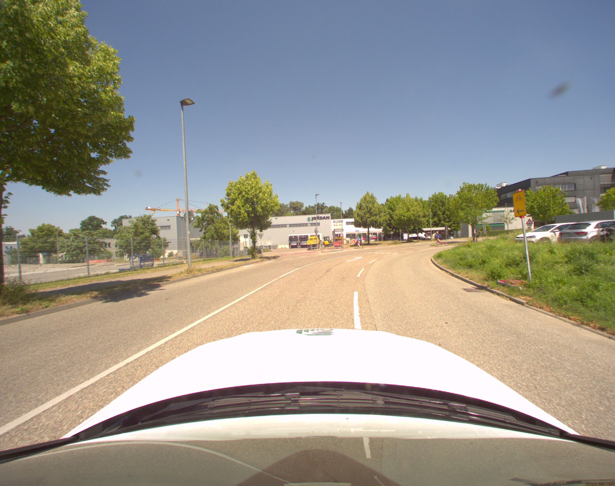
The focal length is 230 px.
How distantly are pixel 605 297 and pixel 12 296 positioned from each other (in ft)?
39.5

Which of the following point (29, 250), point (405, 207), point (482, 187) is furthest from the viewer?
point (29, 250)

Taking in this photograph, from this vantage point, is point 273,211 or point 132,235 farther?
point 132,235

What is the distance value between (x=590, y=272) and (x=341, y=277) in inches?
273

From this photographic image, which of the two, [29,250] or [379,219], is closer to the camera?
[379,219]

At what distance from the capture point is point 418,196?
179ft

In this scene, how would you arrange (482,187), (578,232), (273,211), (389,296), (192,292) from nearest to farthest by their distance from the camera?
1. (389,296)
2. (192,292)
3. (578,232)
4. (273,211)
5. (482,187)

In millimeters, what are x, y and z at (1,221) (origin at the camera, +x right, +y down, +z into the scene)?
(-6876, -452, 5096)

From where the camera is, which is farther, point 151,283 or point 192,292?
point 151,283

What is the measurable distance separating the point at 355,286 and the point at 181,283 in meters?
6.64

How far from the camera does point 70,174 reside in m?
6.62

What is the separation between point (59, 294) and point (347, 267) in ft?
36.8

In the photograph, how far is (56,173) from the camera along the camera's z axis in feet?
20.8

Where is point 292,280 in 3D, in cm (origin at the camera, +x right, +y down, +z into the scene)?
(-75, 152, 903)

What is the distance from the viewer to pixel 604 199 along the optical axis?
41.1 meters

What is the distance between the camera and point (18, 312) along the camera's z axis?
4.85 m

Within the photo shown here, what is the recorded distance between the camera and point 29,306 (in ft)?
16.3

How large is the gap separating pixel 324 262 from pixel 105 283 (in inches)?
463

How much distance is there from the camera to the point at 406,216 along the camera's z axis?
4297 cm

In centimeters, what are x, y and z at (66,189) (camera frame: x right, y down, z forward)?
(-729, -153, 684)

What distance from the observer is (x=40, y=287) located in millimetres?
5542

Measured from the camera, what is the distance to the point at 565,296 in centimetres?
451

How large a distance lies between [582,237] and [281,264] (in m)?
16.5
